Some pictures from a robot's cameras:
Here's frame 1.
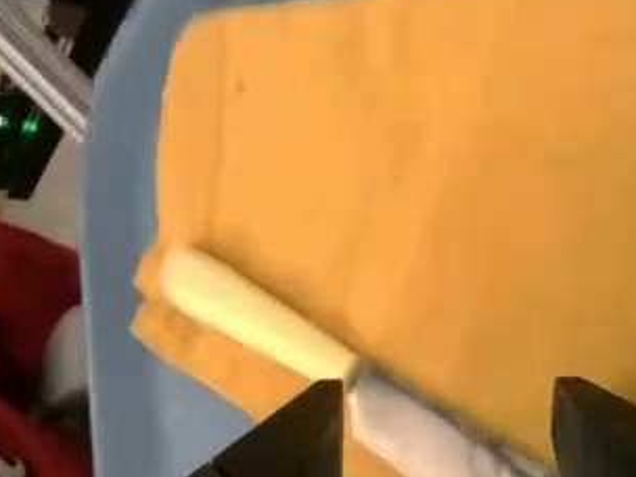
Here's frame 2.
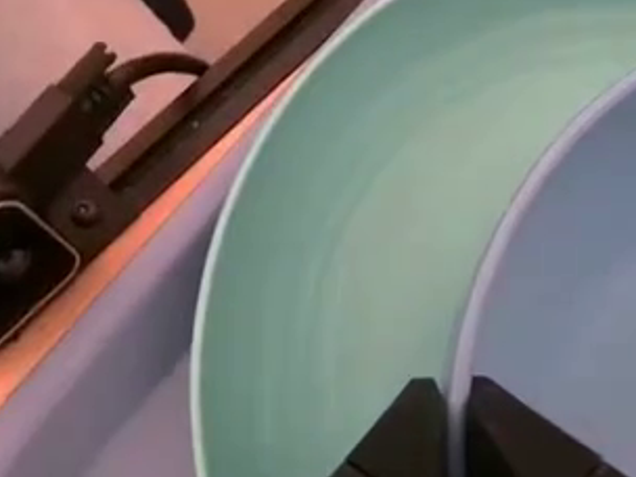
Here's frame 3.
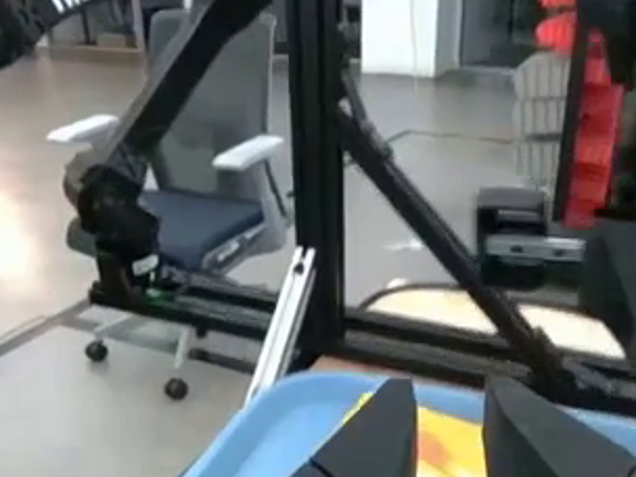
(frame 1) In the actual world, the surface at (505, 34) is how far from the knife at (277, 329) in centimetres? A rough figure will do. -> 9 cm
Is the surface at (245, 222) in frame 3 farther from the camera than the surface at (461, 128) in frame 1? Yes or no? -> Yes
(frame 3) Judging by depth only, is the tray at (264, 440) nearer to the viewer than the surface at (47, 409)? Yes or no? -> Yes
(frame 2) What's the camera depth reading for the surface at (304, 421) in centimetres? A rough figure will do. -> 17 cm
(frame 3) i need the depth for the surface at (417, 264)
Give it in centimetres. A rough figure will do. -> 275 cm
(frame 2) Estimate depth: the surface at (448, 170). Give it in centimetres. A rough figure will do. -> 20 cm
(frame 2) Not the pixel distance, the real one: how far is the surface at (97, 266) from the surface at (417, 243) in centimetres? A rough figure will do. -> 9 cm
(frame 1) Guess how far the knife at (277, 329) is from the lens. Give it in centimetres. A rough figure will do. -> 18 cm
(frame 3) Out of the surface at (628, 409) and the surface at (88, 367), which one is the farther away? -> The surface at (88, 367)
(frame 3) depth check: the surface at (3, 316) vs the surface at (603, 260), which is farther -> The surface at (3, 316)
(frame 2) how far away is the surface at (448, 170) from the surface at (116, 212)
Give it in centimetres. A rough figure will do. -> 10 cm
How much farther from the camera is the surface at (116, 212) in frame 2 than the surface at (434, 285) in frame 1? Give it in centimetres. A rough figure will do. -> 6 cm
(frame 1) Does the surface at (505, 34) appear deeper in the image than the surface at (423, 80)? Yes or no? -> No
